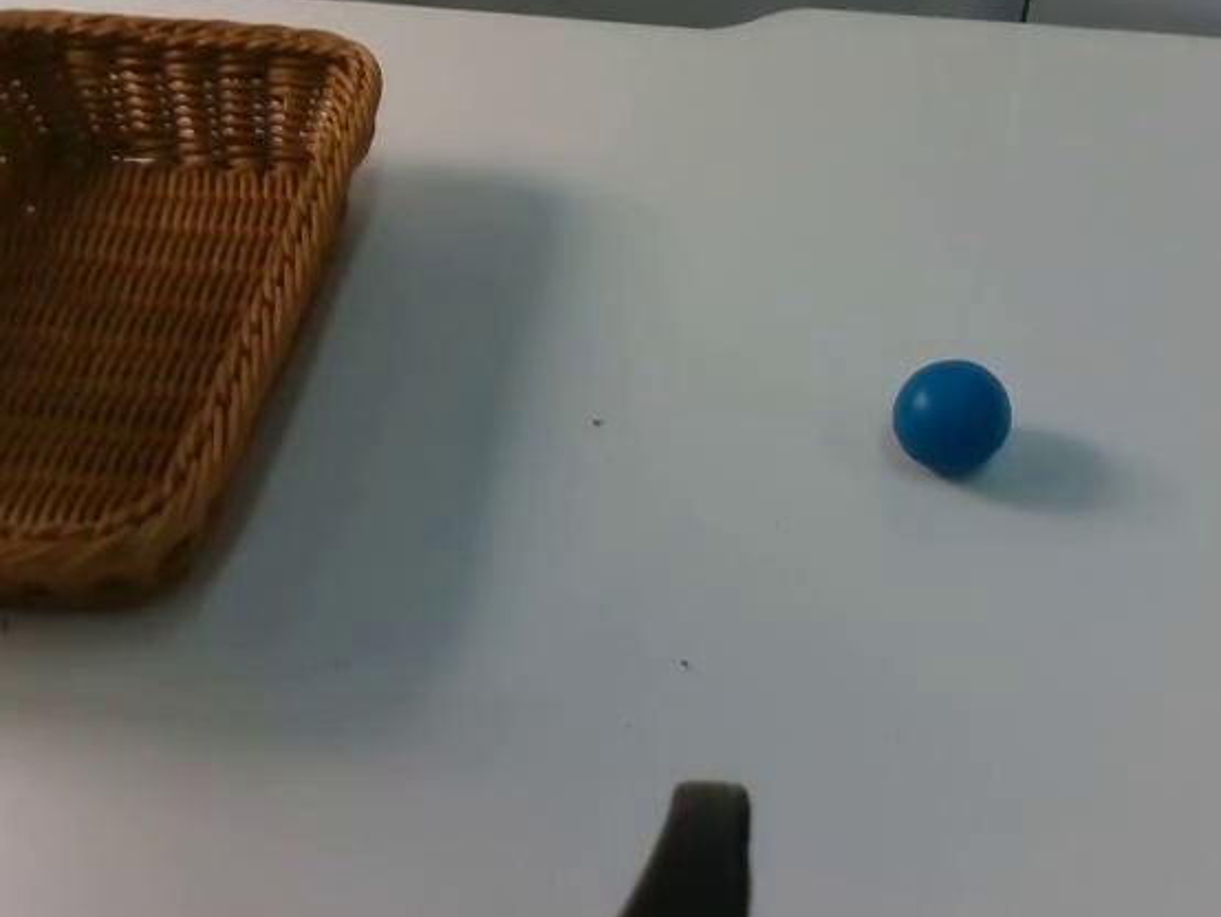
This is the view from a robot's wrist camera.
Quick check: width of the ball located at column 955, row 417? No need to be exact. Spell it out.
Four centimetres.

